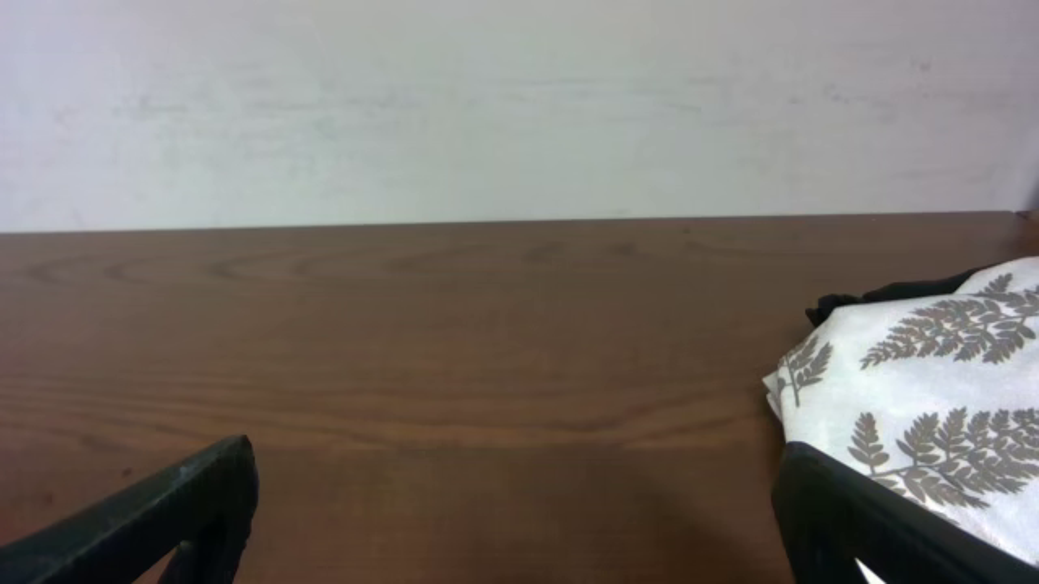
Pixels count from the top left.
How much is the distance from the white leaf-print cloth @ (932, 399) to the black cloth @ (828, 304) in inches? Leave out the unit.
3.9
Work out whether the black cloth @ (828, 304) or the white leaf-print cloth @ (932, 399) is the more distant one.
black cloth
